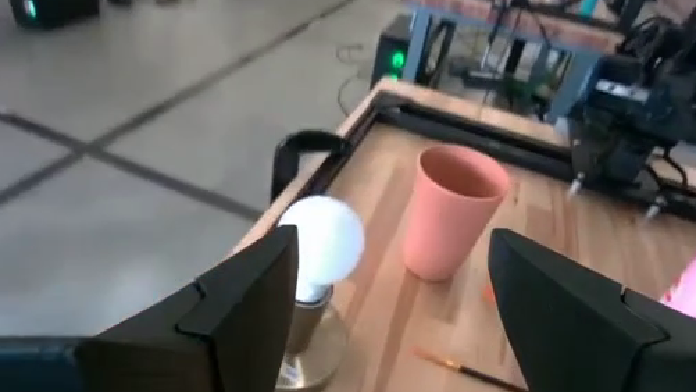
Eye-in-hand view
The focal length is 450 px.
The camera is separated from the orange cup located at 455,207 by 38.8 centimeters.
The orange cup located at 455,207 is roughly 7.5 centimeters across.
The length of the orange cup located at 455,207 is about 13.9 centimeters.
